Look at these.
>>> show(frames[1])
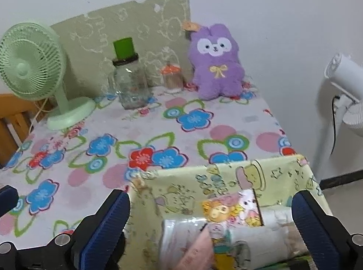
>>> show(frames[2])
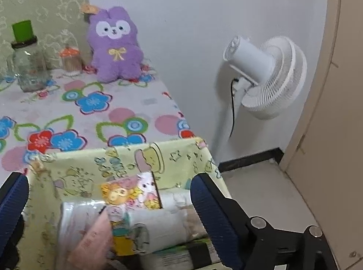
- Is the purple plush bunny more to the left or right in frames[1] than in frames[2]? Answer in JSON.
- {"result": "right"}
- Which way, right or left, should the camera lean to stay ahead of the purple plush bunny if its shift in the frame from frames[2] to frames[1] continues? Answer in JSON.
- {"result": "right"}
